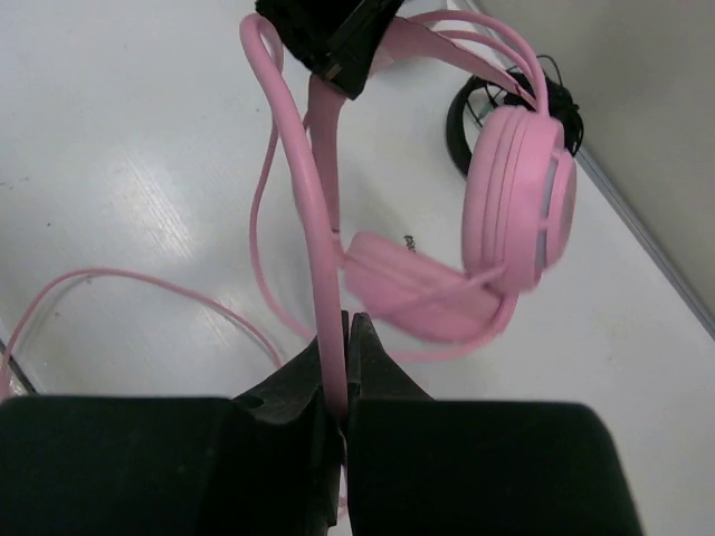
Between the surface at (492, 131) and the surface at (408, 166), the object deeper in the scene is the surface at (408, 166).
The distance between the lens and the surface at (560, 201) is 8.6 inches.
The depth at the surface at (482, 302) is 9.4 inches.
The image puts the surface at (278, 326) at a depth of 17.9 inches.
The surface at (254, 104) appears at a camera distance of 20.2 inches.
